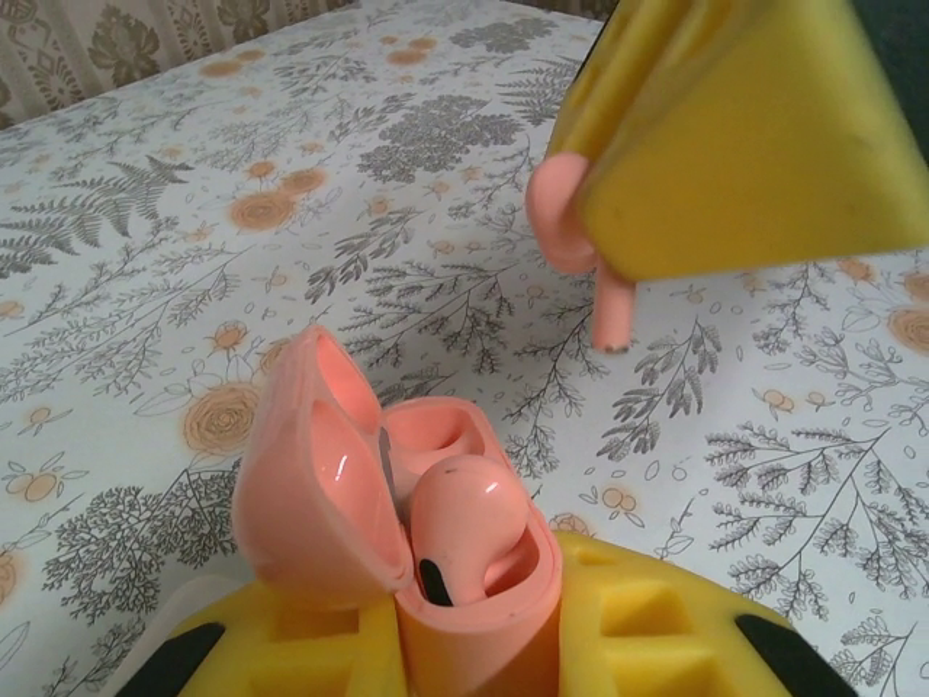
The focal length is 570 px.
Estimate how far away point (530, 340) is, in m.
0.295
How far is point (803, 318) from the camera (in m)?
0.305
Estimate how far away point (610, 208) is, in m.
0.076
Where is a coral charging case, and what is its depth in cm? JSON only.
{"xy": [334, 463], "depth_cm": 7.0}
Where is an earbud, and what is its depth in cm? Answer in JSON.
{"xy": [469, 507], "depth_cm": 6.7}
